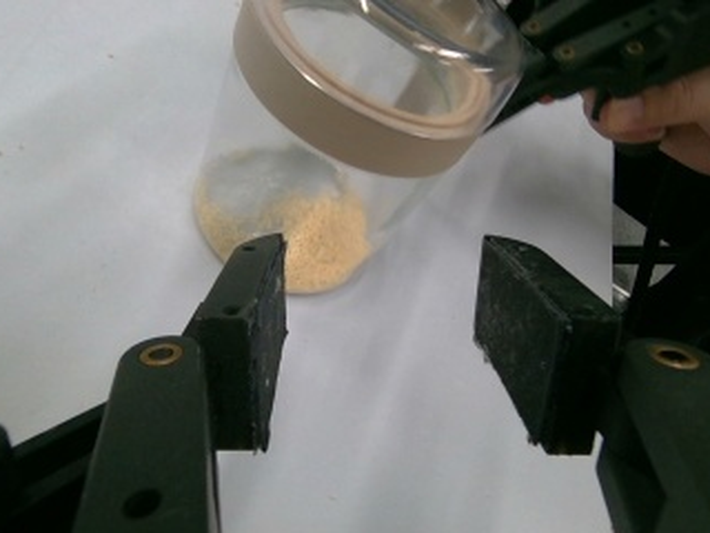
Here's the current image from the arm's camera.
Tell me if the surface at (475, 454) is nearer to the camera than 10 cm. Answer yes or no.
No

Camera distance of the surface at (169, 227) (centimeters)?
18.4 cm

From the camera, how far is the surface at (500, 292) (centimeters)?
9.7 cm

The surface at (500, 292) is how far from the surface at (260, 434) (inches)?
2.1 in

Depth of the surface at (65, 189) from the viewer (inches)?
6.8 in

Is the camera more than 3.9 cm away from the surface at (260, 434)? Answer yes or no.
Yes

